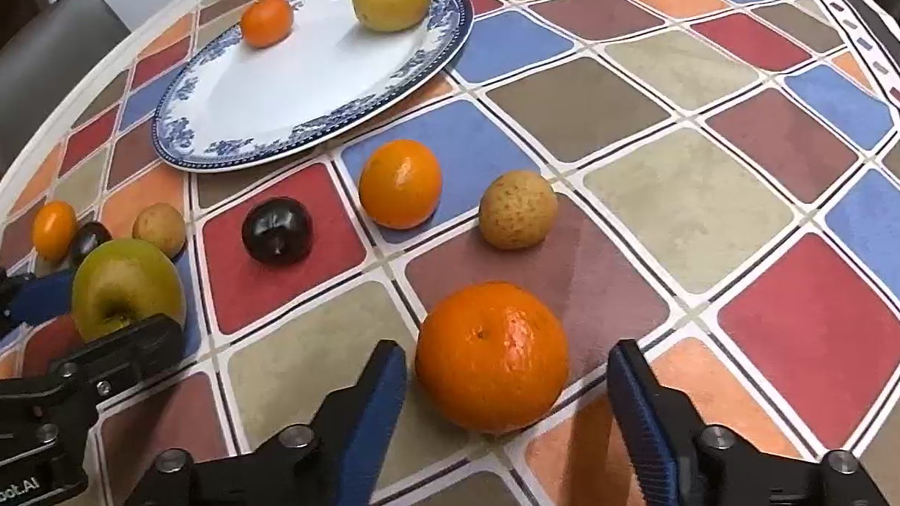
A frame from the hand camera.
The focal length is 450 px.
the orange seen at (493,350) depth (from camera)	10 cm
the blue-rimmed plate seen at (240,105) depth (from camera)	23 cm
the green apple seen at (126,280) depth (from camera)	11 cm
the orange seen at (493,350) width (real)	4 cm
